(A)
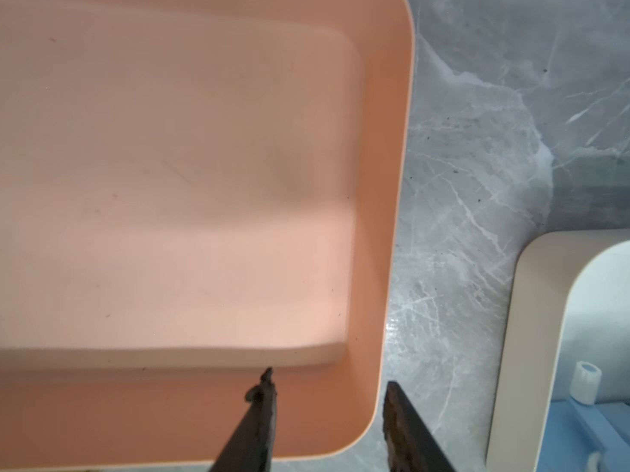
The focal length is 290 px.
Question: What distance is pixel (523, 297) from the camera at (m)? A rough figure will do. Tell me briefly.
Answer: About 0.15 m from the camera.

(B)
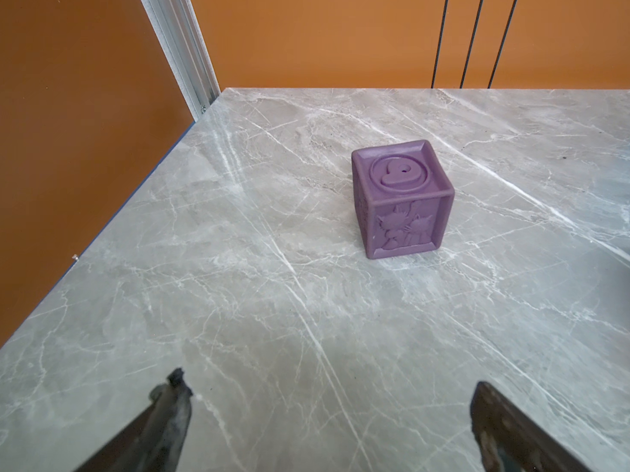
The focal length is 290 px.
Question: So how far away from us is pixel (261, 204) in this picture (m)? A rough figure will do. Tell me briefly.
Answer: Roughly 0.27 m.

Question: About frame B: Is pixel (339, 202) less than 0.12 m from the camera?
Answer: no

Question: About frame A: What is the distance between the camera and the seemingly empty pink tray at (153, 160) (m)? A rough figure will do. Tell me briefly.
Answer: About 0.14 m.

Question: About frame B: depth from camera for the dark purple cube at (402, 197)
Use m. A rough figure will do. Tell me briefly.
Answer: 0.17 m, roughly.

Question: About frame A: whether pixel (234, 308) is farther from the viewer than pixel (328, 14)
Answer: yes

